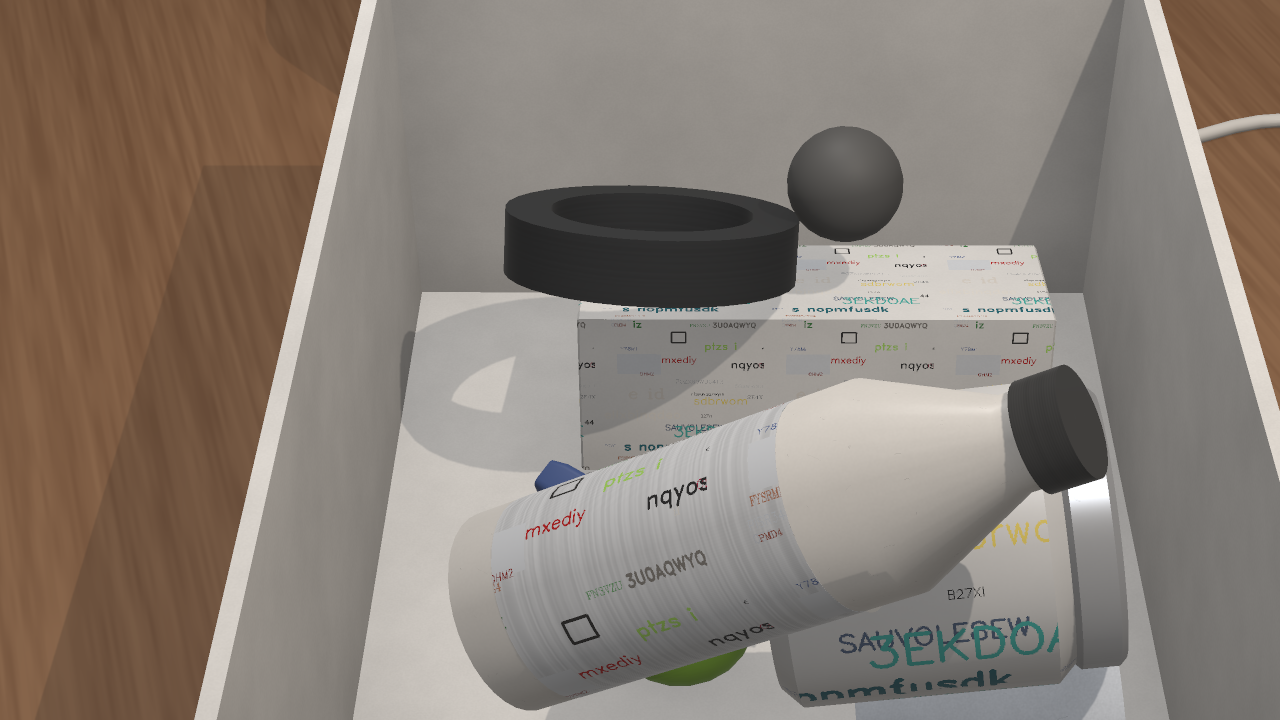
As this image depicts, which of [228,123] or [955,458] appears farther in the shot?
[228,123]

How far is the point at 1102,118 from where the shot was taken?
898 mm

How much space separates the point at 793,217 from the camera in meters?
0.821

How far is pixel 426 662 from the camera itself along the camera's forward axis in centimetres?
80.1

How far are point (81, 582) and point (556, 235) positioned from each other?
0.762 feet

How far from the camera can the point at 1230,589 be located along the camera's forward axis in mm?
684

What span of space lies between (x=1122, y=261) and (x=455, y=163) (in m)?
0.276

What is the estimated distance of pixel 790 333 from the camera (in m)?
0.828

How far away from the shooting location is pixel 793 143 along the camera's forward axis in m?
0.910

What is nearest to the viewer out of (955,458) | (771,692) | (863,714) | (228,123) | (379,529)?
(955,458)

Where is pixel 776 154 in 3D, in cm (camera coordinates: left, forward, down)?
(-5.7, 91.3, -8.5)

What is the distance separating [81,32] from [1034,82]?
51.8 centimetres

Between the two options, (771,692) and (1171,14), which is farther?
(1171,14)

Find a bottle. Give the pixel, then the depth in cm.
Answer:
(756, 529), 55.9 cm

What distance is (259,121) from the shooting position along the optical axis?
3.527ft

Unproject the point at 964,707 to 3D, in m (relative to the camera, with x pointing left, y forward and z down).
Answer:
(-0.099, 0.674, 0.106)

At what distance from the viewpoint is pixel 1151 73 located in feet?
2.653

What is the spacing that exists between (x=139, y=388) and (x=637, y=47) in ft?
0.834
